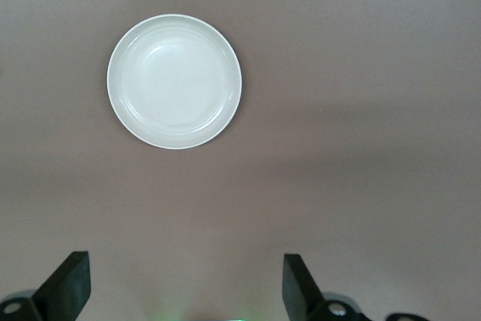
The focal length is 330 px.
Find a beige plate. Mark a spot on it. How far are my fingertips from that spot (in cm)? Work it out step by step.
Where the fingertips would meet: pixel (189, 260), depth ≈ 16.4 cm
Beige plate: pixel (174, 81), depth ≈ 50.5 cm
Forward = object depth - fingertip depth = 50.5 - 16.4 = 34.1 cm
Right of the fingertips ≈ -4.5 cm
Down from the fingertips ≈ -15.1 cm
Straight-line distance = sqrt(forward^2 + right^2 + down^2) = sqrt(34.1^2 + (-4.5)^2 + (-15.1)^2) = 37.6 cm
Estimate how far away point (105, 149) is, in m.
0.539
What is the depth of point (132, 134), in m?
0.533
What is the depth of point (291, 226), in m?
0.588
